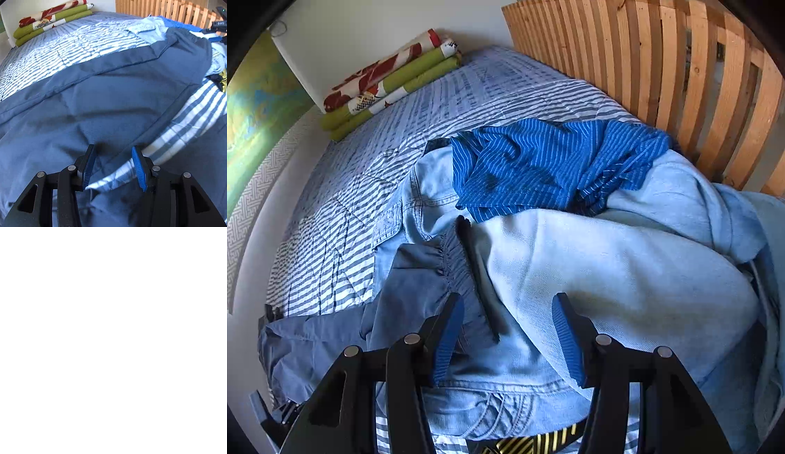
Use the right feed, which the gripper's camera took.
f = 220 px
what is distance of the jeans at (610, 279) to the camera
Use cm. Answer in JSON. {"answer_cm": 10}
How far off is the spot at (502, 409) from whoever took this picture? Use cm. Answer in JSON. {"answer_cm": 12}
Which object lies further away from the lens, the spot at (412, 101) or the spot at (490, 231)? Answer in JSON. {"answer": "spot at (412, 101)"}
